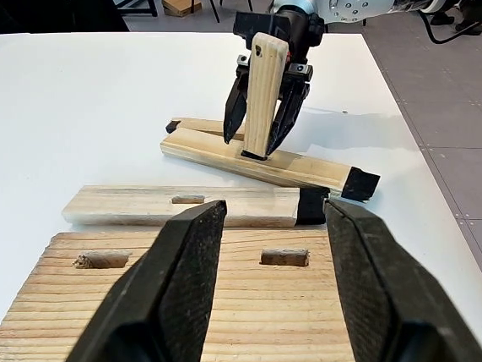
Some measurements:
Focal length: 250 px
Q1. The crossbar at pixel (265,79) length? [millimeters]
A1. 99

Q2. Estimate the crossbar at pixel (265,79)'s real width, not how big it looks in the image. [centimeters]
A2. 2.7

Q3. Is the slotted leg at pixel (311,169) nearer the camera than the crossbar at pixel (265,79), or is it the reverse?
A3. crossbar

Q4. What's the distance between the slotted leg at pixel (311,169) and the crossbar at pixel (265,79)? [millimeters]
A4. 99

